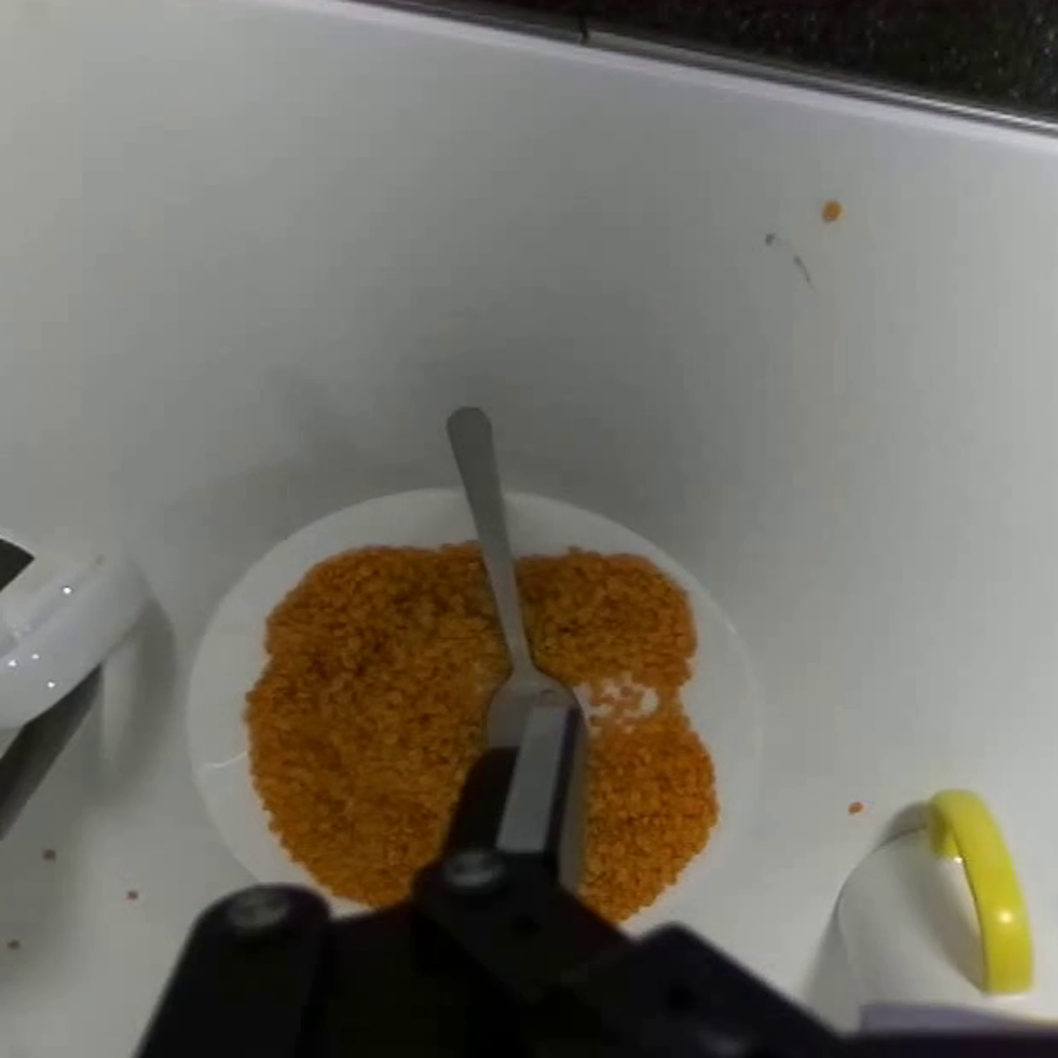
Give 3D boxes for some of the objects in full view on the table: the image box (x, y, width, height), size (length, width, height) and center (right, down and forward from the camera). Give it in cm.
1. white mug yellow handle: [930, 790, 104, 205], [3.4, 1.6, 8.4], [14.5, 10.8, 37.0] cm

